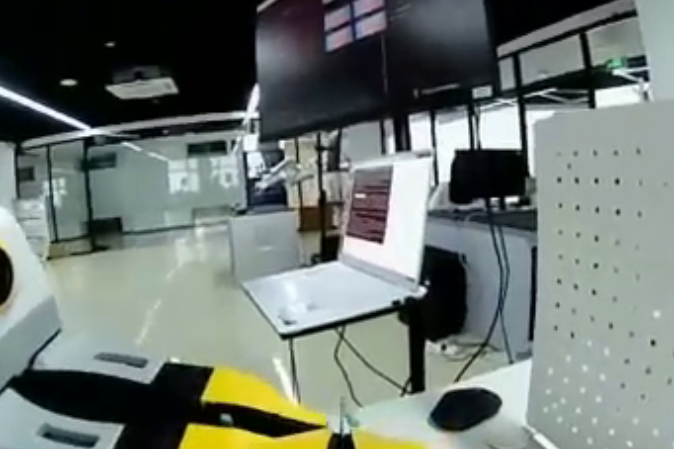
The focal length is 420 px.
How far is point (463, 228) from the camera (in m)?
2.553
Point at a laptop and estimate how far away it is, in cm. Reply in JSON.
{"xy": [374, 277], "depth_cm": 82.7}
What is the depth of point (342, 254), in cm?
98.4
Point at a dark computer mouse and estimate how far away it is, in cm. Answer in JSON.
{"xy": [461, 410], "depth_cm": 50.0}
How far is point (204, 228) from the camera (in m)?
5.391
